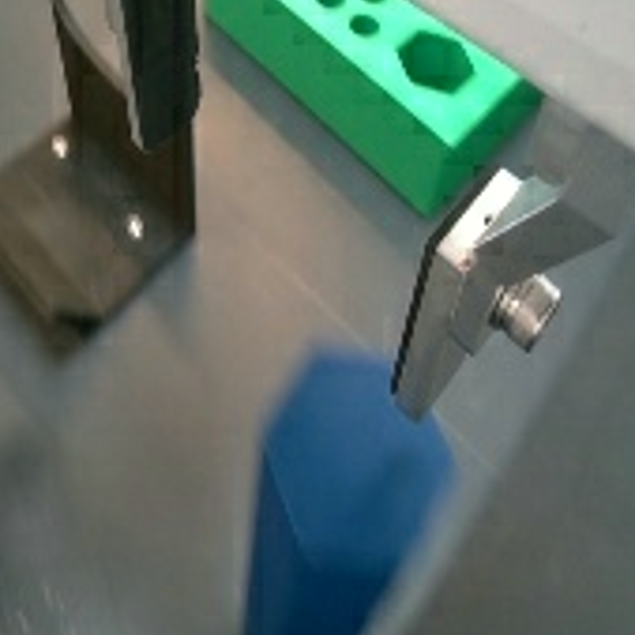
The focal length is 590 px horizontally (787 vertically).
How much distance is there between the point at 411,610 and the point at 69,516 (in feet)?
0.564

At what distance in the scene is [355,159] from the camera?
422mm

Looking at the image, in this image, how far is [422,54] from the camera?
0.427 meters

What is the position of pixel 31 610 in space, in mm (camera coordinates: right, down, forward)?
(-133, 103, 256)

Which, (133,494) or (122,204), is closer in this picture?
(133,494)

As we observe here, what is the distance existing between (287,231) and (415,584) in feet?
0.595

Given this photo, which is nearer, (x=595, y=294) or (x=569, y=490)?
(x=569, y=490)

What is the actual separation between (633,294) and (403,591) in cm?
20.1

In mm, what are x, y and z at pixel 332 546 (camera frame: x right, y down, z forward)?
(3, 41, 138)

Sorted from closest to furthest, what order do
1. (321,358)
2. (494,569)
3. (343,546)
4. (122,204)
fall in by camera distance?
1. (343,546)
2. (321,358)
3. (494,569)
4. (122,204)

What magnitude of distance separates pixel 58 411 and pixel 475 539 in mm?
221

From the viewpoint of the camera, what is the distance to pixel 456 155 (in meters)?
0.385

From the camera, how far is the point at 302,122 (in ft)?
1.420

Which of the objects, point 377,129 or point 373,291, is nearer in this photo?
point 373,291

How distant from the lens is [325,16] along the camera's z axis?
409 mm

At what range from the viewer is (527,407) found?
13.70 inches

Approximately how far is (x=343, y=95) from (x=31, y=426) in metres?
0.257

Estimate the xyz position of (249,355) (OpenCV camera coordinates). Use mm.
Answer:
(-39, 16, 336)

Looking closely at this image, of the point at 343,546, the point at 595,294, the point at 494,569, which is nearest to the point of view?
the point at 343,546

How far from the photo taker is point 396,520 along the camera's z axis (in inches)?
5.63

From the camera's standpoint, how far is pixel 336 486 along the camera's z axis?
145mm

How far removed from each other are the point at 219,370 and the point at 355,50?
0.608ft

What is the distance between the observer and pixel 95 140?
0.386 metres
